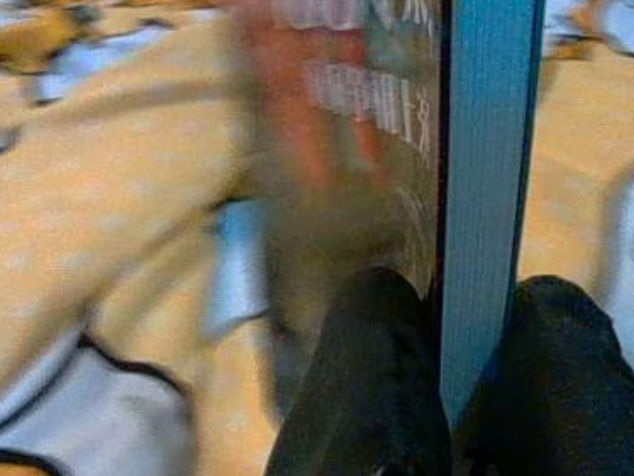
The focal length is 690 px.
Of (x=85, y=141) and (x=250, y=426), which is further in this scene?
(x=85, y=141)

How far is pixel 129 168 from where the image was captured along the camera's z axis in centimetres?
36.0

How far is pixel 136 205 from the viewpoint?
1.122 ft

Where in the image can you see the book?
[421, 61]

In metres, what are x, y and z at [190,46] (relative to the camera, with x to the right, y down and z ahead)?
(-0.075, -0.114, 0.421)

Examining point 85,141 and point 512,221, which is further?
point 85,141

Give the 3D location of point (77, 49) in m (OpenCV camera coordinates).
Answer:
(-0.161, -0.127, 0.485)

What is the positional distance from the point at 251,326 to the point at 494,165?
259 millimetres

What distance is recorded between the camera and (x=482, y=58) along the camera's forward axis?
2.52 inches

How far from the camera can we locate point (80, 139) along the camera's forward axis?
0.381 meters

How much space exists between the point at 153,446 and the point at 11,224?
137mm

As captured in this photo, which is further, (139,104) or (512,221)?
(139,104)

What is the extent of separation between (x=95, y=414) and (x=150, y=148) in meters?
0.153

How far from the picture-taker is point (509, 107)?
66 mm

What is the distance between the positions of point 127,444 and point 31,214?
134 mm

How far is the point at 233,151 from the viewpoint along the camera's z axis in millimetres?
388

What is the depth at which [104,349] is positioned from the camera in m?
0.293

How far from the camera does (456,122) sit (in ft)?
0.216
